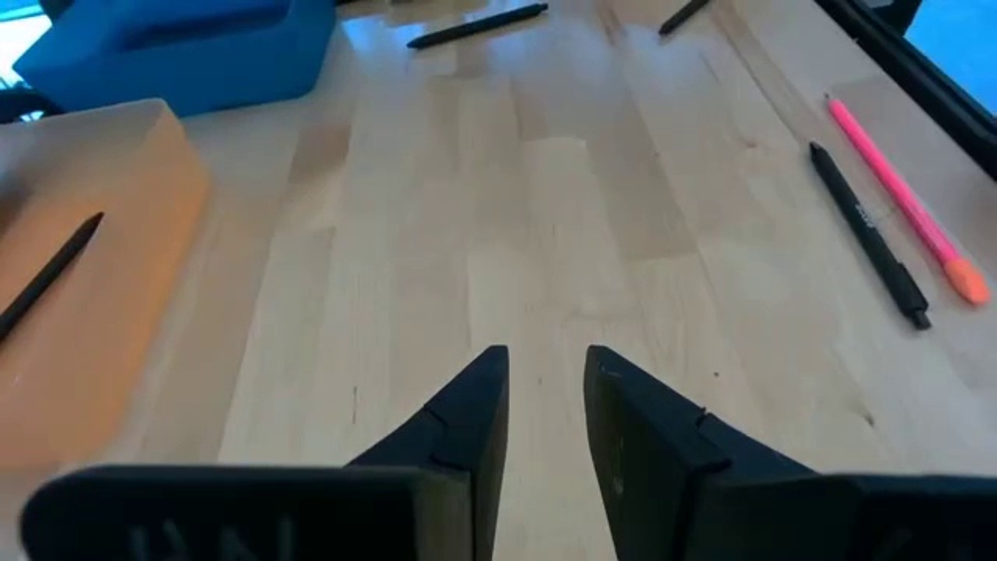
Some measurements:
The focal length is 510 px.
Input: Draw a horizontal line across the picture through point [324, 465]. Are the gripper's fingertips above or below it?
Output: above
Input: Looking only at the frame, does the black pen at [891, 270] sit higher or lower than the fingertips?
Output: higher
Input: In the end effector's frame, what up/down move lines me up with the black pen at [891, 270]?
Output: down 0.030 metres
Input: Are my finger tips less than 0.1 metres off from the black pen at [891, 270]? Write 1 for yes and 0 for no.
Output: 0
